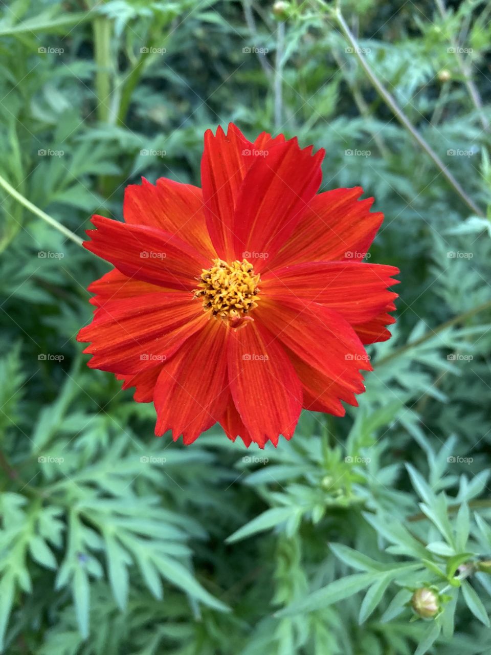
Of the surface at 96,386 and the orange-red petal seen at 223,183, the camera is closer to the orange-red petal seen at 223,183.
Of the surface at 252,228 and the surface at 1,557, the more distant from the viewpoint is the surface at 1,557.
As far as I can tell, the red flower seen at 240,292 is 5.7 in from the camera.
The depth of the flower disc florets is 5.7 in.
The range from the camera to the surface at 176,384 is 5.4 in.
The vector from the flower disc florets seen at 228,289 to the red flower seen at 240,292 has a length of 0.1 in.
